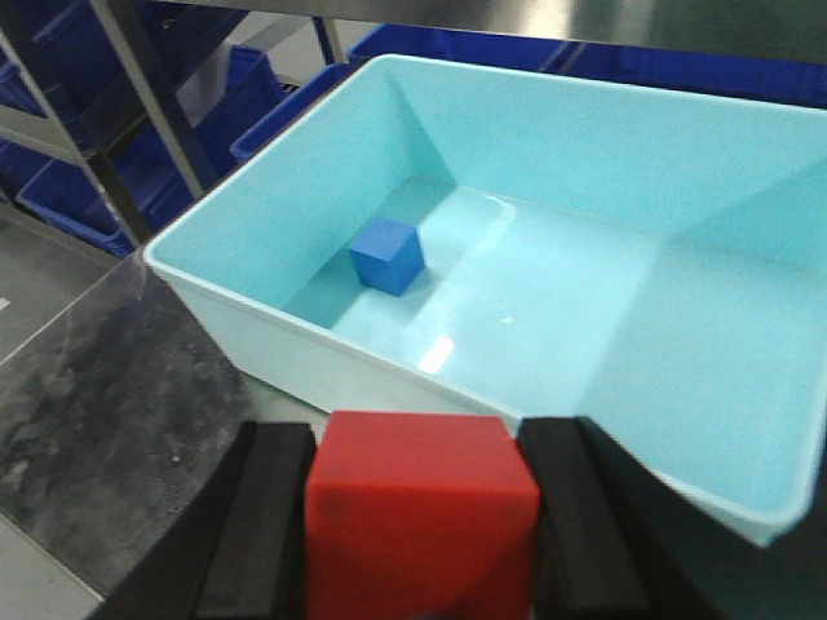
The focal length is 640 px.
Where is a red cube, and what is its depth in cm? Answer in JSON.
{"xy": [421, 517], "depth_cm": 8.9}
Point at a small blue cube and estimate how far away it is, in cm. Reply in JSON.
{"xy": [387, 255], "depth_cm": 40.5}
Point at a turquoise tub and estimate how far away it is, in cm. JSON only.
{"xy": [582, 144], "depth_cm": 41.5}
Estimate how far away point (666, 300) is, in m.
0.386
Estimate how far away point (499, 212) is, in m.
0.471
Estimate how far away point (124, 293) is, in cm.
48.4
